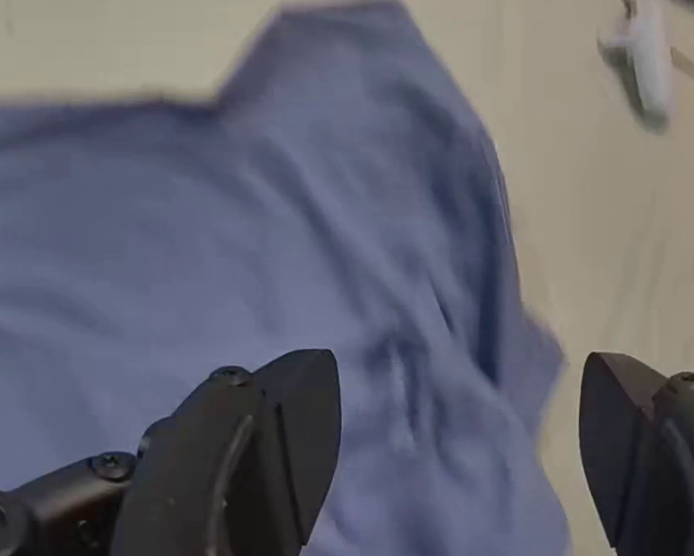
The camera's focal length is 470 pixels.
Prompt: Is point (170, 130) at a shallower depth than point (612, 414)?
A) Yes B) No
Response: B

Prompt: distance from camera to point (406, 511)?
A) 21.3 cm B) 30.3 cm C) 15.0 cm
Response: A

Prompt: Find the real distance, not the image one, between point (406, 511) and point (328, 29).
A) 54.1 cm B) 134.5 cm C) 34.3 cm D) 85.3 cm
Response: C

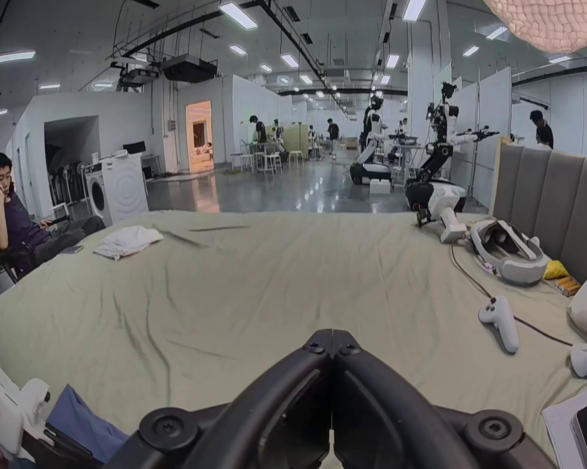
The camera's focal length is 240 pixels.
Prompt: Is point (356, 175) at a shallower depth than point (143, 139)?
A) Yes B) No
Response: A

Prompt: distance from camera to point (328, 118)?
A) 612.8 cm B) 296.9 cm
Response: A

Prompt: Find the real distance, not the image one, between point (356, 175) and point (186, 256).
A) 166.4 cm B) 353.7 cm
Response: B

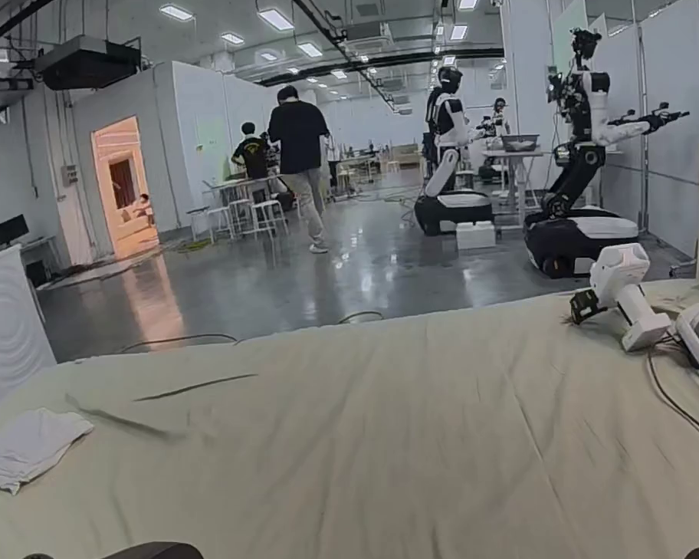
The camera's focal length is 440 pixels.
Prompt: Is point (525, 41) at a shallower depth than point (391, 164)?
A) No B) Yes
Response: B

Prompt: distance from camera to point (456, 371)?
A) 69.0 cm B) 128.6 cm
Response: A

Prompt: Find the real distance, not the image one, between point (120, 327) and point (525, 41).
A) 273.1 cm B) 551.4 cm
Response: B

